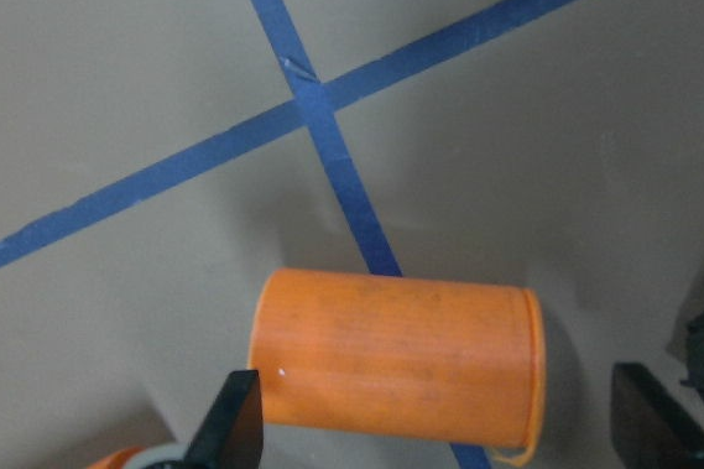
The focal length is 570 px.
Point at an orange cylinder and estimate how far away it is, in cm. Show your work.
Location: (437, 360)
Edges: (253, 333), (544, 378)
Apparent size = √((544 − 253)² + (378 − 333)²) = 294 px
True size ≈ 8.0 cm
Depth = focal length × true size / apparent size = 570 × 8.0 / 294 = 15.5 cm
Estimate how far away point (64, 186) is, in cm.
20.4
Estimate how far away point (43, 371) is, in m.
0.211
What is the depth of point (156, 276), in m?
0.204
